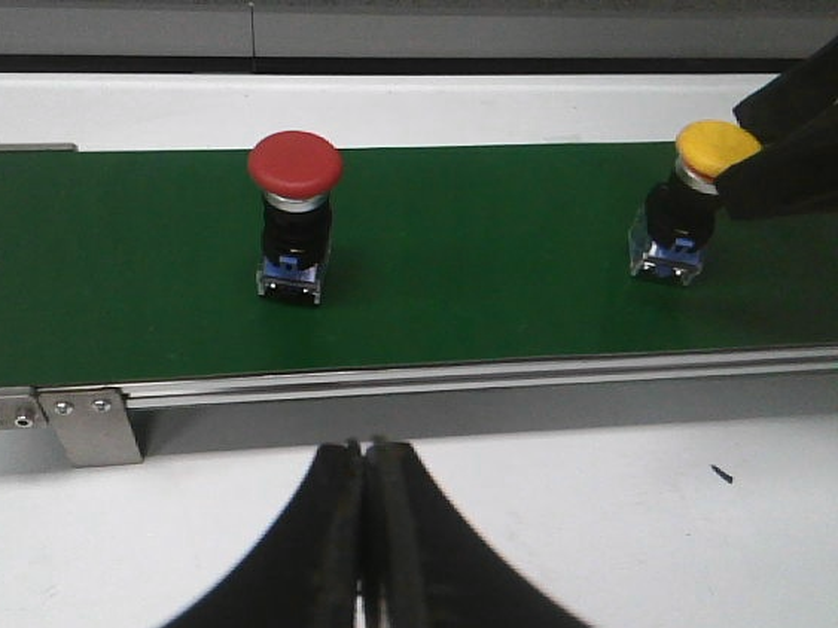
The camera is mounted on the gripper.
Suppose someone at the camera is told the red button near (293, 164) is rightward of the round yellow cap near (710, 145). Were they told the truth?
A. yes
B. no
B
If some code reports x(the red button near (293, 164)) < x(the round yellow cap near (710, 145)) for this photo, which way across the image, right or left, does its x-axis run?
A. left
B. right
B
